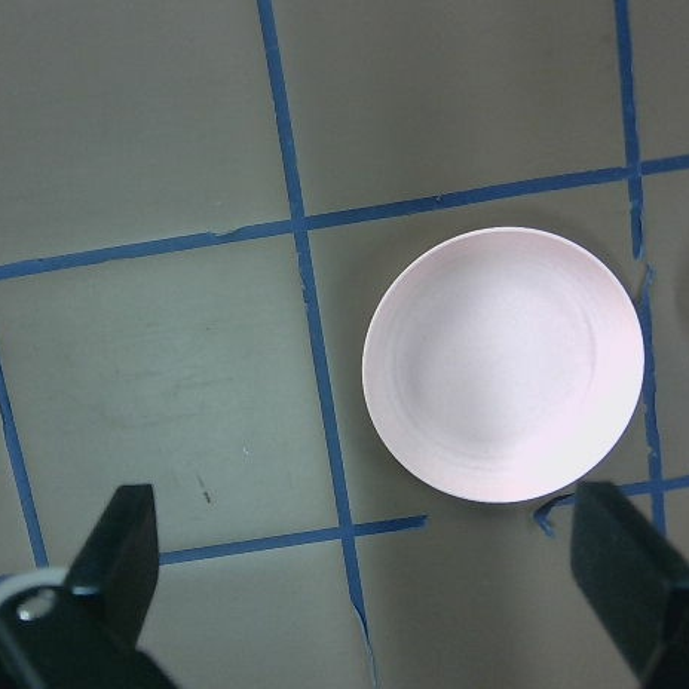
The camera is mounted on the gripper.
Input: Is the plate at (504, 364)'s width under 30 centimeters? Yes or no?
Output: yes
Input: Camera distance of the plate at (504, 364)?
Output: 50 centimeters
